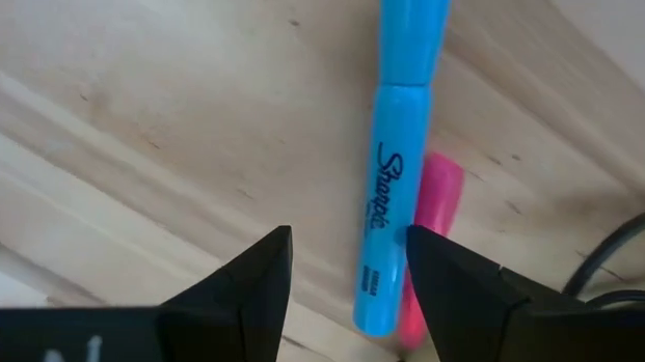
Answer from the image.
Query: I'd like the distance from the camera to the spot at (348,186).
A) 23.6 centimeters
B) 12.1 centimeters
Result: B
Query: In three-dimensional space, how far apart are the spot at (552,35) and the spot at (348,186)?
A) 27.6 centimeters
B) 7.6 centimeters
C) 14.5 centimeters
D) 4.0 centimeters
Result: B
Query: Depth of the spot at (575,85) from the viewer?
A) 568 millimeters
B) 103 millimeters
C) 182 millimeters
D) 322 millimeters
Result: B
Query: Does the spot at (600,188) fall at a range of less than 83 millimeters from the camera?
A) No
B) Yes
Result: A
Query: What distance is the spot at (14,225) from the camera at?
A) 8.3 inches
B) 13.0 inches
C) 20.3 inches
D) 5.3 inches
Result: D
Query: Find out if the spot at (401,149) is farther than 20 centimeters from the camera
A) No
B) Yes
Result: A
